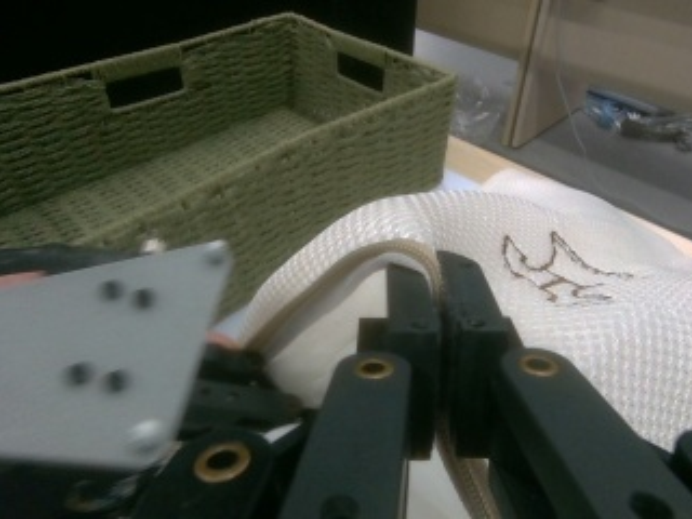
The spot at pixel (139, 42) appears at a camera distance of 67 centimetres.
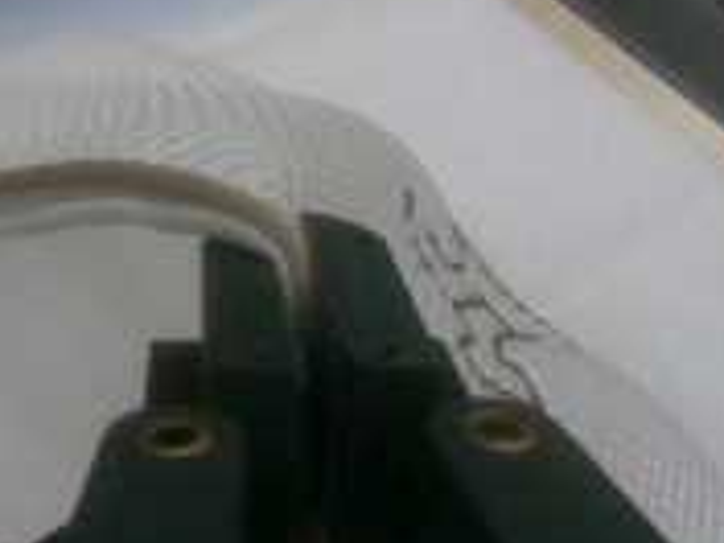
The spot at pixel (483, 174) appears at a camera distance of 36 centimetres.
